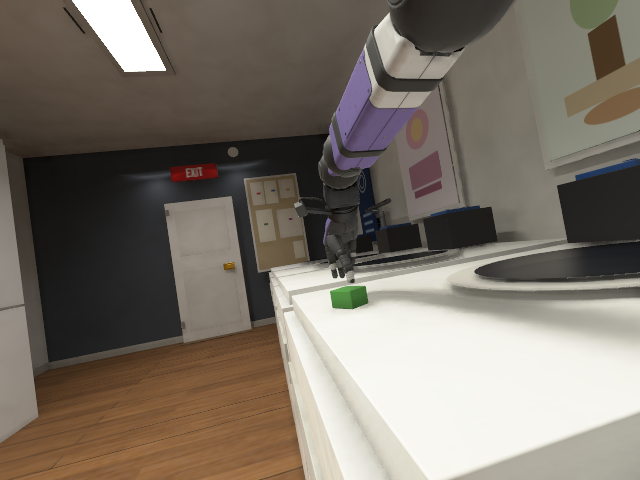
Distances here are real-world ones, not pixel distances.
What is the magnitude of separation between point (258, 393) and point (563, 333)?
7.750ft

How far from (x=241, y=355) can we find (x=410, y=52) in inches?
136.48

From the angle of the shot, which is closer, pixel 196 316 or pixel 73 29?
pixel 73 29

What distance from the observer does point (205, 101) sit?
3473 millimetres

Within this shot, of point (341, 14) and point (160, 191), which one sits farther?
point (160, 191)

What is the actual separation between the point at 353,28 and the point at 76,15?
217.1 cm

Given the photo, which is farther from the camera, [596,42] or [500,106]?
[500,106]

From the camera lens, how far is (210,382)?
2624 millimetres

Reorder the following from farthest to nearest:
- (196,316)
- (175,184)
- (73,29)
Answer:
1. (175,184)
2. (196,316)
3. (73,29)

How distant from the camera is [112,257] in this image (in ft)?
14.039

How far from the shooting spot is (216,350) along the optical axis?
11.800ft

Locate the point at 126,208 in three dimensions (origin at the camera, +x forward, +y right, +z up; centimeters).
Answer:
(435.7, -289.9, 47.2)

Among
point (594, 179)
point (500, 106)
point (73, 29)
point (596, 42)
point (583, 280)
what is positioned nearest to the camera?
point (583, 280)

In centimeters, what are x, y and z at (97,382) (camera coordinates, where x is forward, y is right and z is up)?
(312.0, -238.7, -152.9)

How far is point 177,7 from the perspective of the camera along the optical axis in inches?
86.02

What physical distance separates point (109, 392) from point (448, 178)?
3.583 meters

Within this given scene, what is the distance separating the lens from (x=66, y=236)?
4185 millimetres

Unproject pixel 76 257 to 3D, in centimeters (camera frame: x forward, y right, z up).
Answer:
(419.1, -350.9, -25.2)

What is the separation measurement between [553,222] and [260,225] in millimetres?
3670

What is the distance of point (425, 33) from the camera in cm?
22.0

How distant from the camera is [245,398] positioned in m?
2.207

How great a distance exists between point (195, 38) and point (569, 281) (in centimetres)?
309.9

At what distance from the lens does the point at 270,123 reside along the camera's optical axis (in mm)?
4312
